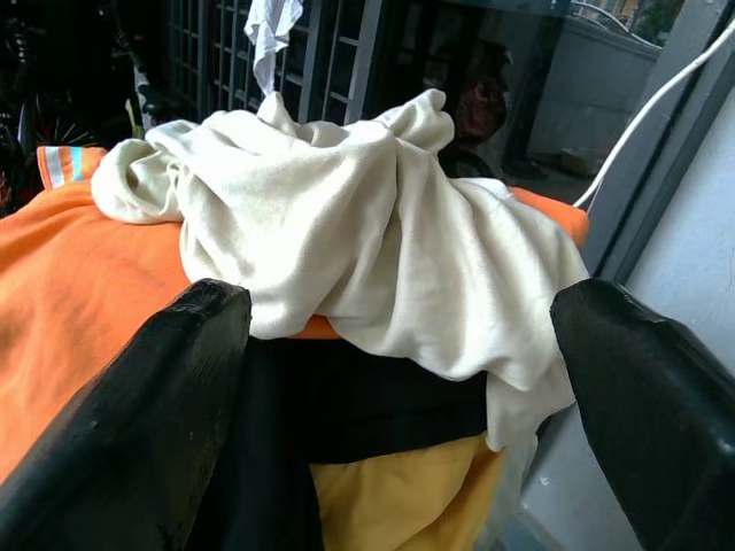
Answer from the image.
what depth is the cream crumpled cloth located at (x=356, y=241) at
approx. 0.203 metres
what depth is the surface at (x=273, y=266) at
approx. 0.197 metres
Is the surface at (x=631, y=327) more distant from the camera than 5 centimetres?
yes
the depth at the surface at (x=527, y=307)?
approx. 0.204 metres
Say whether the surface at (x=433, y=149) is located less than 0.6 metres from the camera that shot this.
yes
